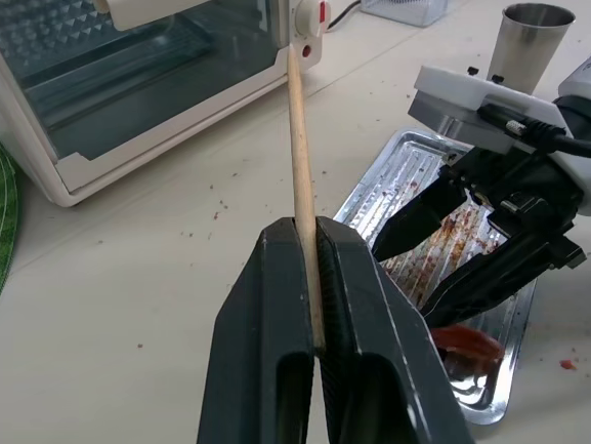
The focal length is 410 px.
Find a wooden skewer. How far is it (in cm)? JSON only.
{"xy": [303, 195], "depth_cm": 9.9}
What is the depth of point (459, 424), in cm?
5.2
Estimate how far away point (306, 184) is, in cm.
10.3
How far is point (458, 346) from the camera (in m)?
0.223
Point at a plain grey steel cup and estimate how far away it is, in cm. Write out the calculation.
Pixel: (534, 28)
Edge pixels: (498, 35), (553, 53)
Span in pixels = √((553 − 498)² + (53 − 35)²) = 58 px
True span ≈ 5.5 cm
Depth = focal length × true span / span in pixels = 410 × 5.5 / 58 = 38.9 cm
